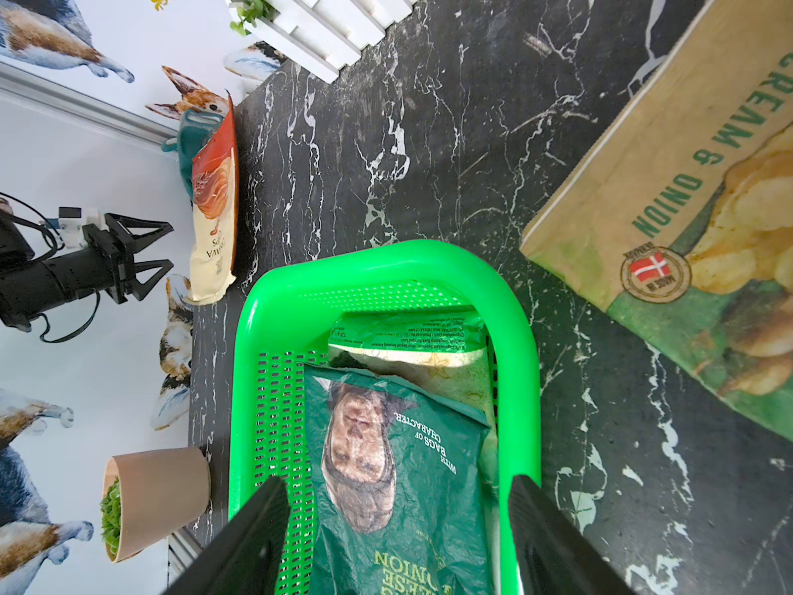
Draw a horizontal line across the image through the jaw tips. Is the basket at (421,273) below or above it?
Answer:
above
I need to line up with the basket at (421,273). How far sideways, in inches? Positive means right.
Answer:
0.4
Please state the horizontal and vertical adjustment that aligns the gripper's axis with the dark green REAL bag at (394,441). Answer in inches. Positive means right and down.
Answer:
[-0.2, 4.3]
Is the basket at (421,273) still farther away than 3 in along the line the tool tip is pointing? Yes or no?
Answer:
yes
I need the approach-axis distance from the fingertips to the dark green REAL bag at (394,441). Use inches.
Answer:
4.6
